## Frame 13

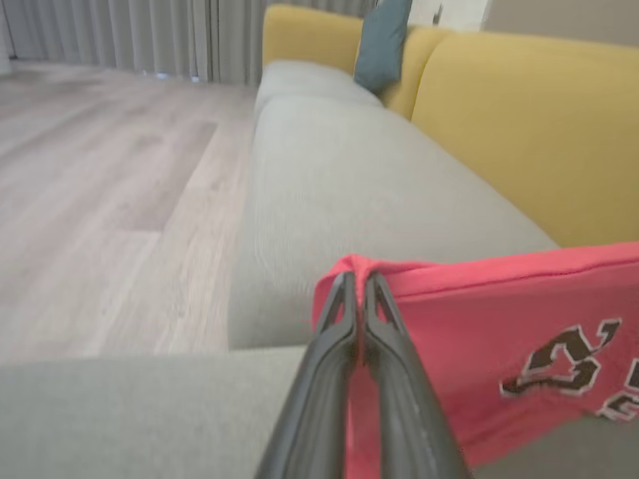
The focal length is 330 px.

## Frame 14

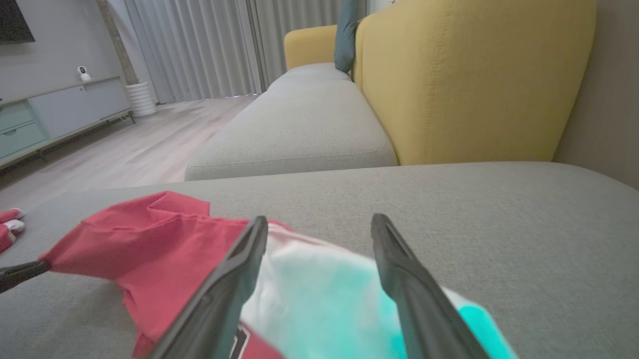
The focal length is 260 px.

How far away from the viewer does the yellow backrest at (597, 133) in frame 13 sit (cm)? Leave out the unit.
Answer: 52.6
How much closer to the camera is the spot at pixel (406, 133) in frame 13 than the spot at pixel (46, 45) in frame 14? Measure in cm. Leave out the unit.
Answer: 126.8
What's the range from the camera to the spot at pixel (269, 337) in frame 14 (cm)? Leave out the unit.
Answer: 17.1
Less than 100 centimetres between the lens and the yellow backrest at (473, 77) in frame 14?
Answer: yep
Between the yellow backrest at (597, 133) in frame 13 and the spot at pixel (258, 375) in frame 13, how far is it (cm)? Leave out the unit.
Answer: 67.8
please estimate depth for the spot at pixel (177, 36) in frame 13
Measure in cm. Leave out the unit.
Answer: 301.1
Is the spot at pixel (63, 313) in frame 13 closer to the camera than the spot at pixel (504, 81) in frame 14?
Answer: nope
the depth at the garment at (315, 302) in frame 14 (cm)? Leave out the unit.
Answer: 18.2
